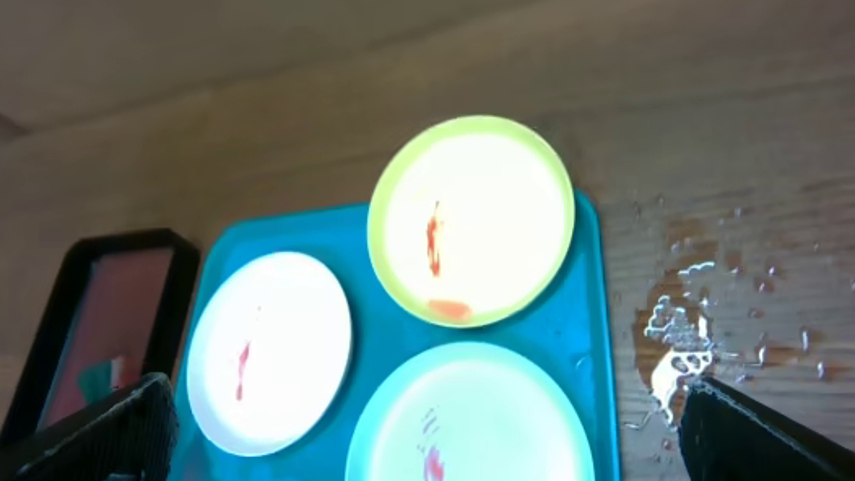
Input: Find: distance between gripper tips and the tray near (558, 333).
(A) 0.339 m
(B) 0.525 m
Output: A
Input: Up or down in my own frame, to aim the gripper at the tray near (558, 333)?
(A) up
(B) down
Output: B
